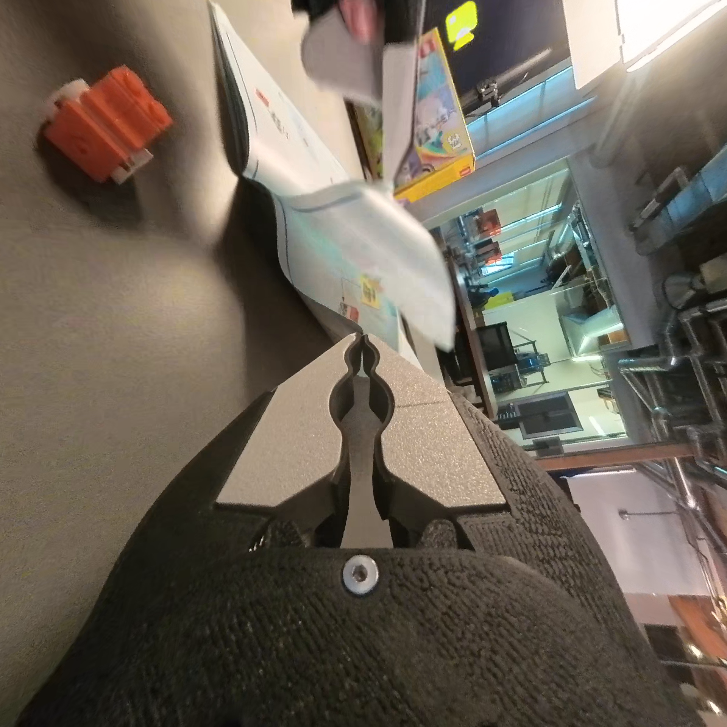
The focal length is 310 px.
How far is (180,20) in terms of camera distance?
0.538ft

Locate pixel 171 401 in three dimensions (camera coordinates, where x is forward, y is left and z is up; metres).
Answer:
(0.106, 0.067, -0.013)

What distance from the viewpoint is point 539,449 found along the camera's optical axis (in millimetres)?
4260

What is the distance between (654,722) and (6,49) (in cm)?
20.4

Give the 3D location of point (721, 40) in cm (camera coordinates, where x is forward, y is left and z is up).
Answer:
(250.2, -294.0, 265.1)

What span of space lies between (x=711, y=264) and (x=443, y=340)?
4327 millimetres

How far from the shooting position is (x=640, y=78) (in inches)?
112.35

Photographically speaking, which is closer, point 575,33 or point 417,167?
point 417,167

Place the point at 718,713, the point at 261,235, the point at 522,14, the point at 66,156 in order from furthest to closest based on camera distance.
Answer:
the point at 718,713, the point at 522,14, the point at 261,235, the point at 66,156

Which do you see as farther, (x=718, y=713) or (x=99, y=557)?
(x=718, y=713)

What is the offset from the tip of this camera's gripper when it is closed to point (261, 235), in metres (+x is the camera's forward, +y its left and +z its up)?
(0.025, 0.059, 0.061)

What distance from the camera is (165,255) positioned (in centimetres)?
11.9

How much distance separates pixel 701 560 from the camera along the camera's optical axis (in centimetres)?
469.1

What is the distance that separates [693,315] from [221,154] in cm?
491.8

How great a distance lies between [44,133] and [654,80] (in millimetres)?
4678

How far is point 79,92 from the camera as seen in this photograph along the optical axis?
3.49 inches

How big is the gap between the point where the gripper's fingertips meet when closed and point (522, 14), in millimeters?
2180

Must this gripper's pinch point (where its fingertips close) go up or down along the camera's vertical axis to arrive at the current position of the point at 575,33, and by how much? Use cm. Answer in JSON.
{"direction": "up", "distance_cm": 57.1}

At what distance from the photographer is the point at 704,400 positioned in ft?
12.661

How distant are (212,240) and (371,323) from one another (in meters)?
0.139

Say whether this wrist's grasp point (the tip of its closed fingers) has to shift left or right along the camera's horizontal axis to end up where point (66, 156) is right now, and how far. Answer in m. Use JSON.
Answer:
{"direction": "left", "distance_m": 0.094}

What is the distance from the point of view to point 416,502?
6.7 cm

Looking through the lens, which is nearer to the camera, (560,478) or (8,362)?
(8,362)

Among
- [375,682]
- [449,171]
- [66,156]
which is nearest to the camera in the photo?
[375,682]

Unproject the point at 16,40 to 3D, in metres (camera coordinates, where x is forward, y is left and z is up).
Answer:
(0.093, 0.105, 0.098)

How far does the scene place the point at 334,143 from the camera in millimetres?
348

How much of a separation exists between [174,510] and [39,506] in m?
0.038
